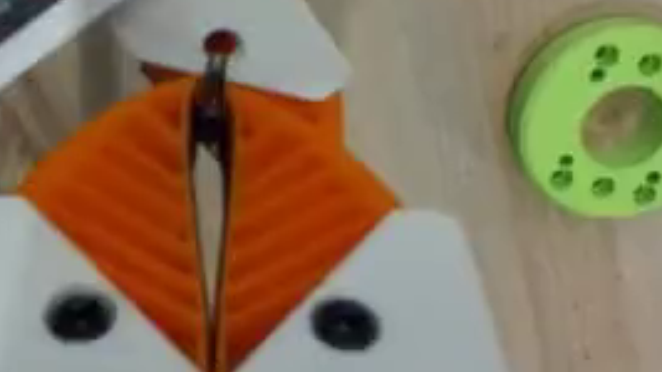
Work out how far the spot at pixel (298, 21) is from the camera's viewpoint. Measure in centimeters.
20.6cm, roughly.
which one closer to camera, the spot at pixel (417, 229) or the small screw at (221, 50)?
The spot at pixel (417, 229) is in front.
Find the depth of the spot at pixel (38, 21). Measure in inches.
That's 7.1in.
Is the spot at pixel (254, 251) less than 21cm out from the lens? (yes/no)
Yes.
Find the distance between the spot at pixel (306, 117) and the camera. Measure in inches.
The spot at pixel (306, 117) sits about 8.7in away.
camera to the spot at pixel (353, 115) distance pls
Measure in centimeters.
Depth: 40.2cm.
